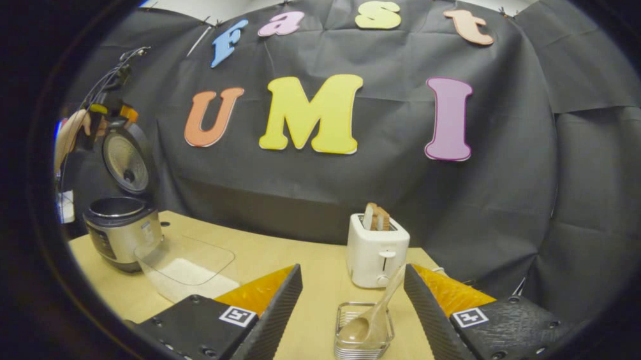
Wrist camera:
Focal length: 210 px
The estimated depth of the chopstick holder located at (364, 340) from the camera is 0.19 m.
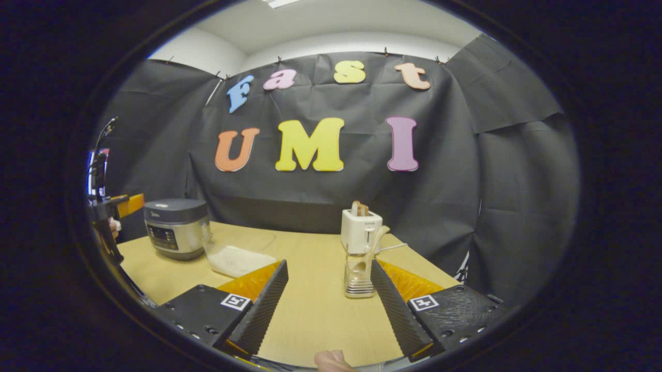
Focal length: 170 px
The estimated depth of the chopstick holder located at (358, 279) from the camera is 0.35 m.
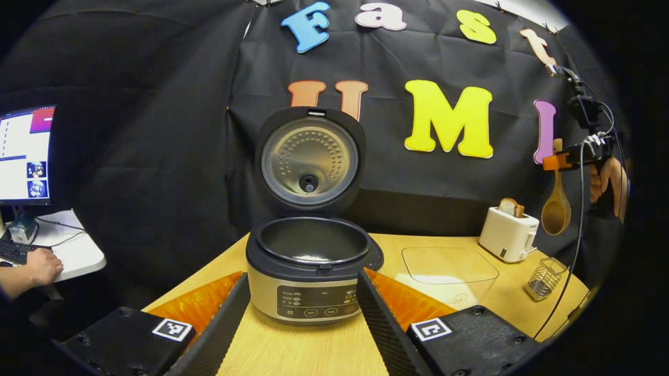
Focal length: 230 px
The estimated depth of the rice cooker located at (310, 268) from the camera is 0.26 m.
